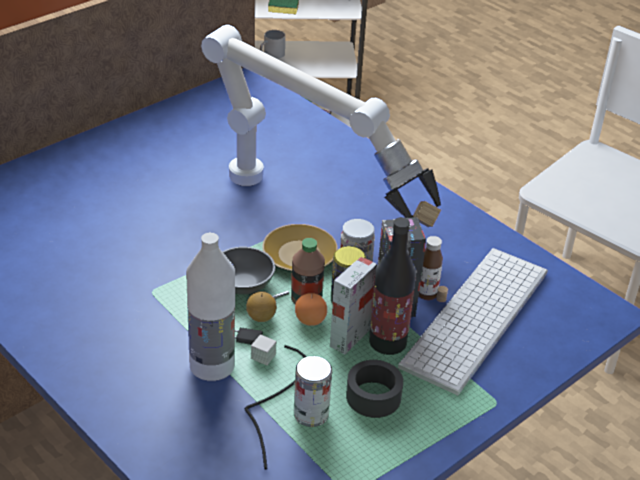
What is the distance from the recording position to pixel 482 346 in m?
2.22

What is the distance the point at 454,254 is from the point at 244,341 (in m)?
0.54

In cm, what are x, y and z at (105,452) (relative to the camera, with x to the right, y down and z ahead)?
(-37.9, 37.5, 199.1)

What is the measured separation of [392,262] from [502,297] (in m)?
0.36

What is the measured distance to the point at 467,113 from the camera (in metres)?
4.46

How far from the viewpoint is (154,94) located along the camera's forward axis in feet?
9.45

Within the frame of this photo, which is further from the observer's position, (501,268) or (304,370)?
(501,268)

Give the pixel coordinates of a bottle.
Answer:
[393, 294]

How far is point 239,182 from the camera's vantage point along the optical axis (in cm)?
262.5

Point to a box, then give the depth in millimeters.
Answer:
(352, 305), 2139 millimeters

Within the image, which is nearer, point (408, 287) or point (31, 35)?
point (408, 287)

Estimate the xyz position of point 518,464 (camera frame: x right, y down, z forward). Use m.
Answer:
(0.540, 0.611, 3.067)

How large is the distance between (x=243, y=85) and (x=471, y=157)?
6.116ft

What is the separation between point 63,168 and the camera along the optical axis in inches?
104.51

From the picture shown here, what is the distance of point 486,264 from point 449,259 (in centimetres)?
8.4

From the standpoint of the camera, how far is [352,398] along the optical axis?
208.0cm

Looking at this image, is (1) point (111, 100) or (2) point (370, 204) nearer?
(2) point (370, 204)

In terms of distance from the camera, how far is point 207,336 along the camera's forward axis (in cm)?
206.5

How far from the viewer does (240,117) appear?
252.1 cm
